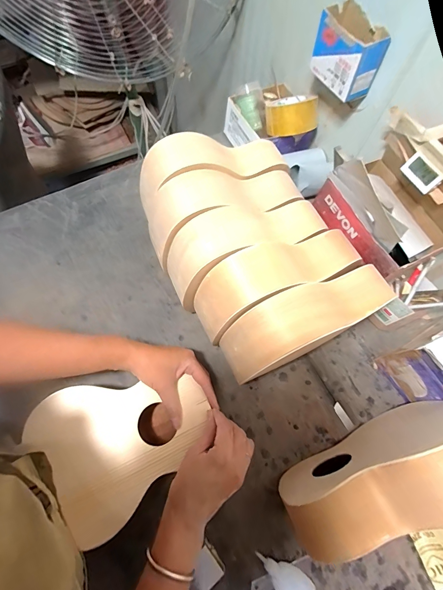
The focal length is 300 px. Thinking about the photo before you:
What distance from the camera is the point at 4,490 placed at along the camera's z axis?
276 mm

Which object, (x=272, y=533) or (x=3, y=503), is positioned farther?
(x=272, y=533)

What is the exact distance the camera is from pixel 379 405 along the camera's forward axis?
0.533 meters

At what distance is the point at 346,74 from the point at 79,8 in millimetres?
681

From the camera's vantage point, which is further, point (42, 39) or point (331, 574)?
point (42, 39)

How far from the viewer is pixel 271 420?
0.509 meters

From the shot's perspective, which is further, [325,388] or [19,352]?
[325,388]

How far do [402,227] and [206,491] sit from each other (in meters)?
0.420

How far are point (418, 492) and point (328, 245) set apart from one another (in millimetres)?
320

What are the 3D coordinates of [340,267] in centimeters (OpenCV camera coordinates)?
(17.6, -4.1, 45.7)

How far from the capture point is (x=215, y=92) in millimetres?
1028

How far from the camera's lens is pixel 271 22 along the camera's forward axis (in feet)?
2.184

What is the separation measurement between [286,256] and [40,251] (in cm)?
50.1

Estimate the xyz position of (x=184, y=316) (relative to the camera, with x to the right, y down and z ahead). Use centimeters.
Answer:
(-7.3, 4.2, 57.7)

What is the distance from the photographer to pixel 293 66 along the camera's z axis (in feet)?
2.208

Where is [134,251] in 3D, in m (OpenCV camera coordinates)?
(-0.182, -0.090, 0.617)

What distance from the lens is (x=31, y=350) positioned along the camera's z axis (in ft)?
1.175

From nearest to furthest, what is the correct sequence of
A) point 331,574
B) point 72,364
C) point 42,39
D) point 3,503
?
point 3,503
point 72,364
point 331,574
point 42,39

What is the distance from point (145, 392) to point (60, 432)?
12.6 cm

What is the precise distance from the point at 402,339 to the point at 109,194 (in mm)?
659

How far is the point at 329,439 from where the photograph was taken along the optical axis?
507mm

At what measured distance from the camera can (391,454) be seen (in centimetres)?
36.4

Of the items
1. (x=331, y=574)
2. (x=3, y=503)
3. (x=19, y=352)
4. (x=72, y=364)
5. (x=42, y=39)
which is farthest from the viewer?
(x=42, y=39)
